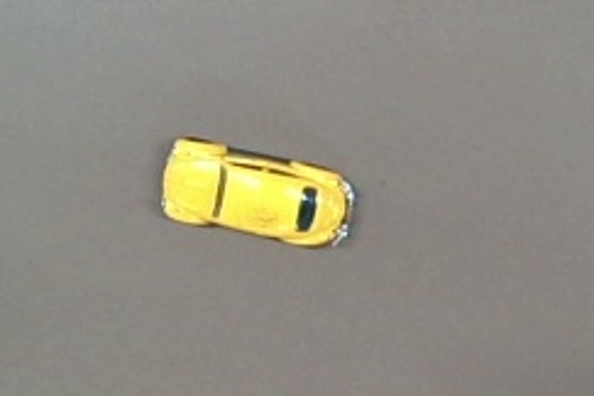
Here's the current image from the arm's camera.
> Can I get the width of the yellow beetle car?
43 mm.
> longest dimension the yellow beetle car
109 mm.
